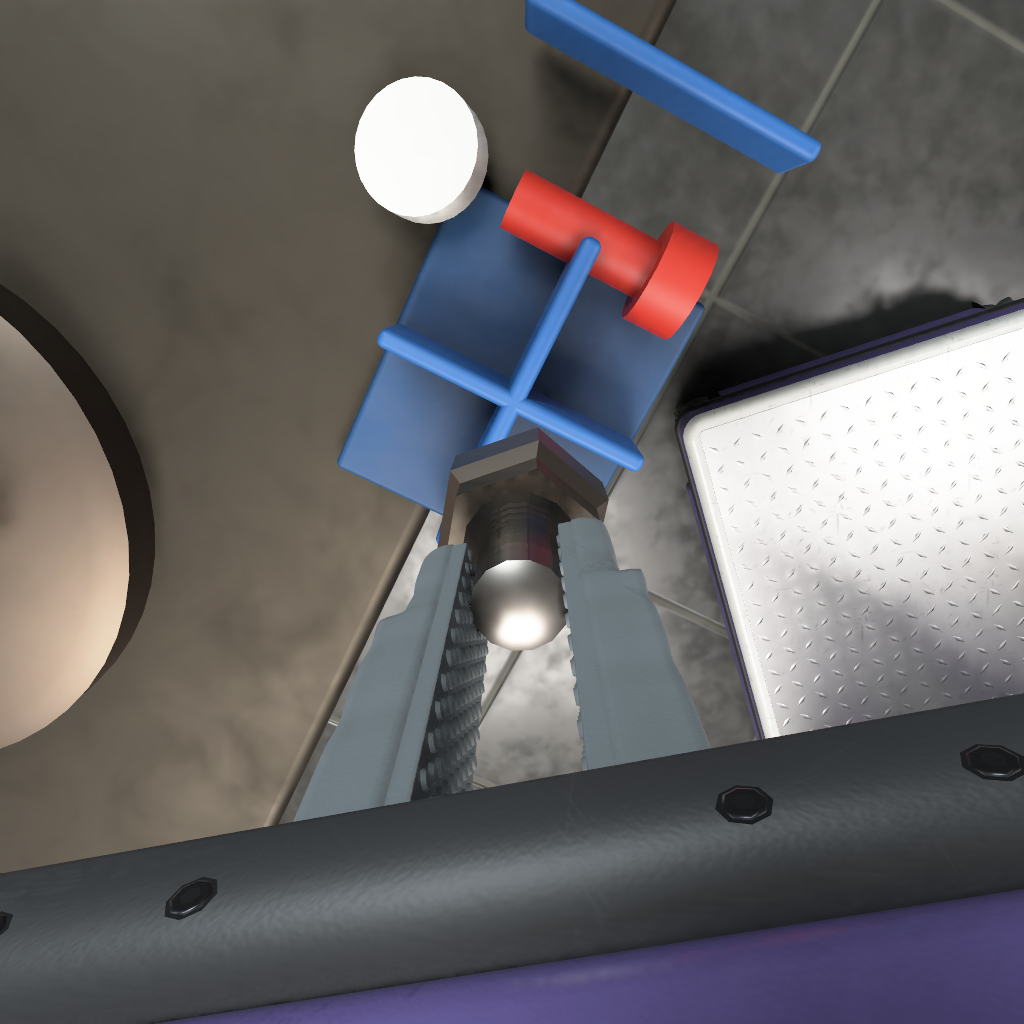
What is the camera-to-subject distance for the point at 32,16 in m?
0.306

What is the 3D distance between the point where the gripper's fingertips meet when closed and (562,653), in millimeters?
1100

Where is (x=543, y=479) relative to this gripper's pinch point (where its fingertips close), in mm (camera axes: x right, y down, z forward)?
(5, -24, 7)

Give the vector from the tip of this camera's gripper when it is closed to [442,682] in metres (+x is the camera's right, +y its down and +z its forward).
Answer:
(-0.014, 0.012, -0.062)

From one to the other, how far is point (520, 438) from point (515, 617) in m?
0.072

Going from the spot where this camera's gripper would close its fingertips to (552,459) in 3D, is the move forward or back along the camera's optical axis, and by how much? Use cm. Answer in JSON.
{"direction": "forward", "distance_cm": 2.0}

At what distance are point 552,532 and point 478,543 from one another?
0.019 m

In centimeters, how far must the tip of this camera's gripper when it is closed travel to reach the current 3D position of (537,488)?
2.4

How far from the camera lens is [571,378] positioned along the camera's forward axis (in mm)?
337

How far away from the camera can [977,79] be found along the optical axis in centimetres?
99.4

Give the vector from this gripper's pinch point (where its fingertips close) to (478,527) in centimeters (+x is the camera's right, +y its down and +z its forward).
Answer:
(-1.1, -1.2, 0.6)

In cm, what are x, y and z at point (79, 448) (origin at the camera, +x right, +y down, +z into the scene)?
(-19.1, -2.8, 33.0)

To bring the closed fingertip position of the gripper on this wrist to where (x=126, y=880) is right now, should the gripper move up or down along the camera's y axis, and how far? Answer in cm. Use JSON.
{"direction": "down", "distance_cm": 2.0}

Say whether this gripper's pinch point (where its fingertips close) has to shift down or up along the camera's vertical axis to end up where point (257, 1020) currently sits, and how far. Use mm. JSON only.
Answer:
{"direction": "down", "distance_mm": 21}

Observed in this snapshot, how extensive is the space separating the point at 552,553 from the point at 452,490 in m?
0.047

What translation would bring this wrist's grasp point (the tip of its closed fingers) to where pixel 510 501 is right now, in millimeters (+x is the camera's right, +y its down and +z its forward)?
(-3, -19, 5)

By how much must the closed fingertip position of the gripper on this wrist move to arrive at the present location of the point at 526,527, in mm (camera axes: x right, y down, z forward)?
(1, -12, -5)

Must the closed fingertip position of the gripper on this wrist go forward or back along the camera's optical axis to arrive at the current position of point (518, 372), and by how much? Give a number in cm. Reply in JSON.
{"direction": "forward", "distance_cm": 11.5}

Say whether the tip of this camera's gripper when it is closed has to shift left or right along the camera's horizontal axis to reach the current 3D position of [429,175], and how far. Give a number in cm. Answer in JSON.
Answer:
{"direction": "left", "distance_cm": 3.6}

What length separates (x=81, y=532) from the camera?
33.9 cm
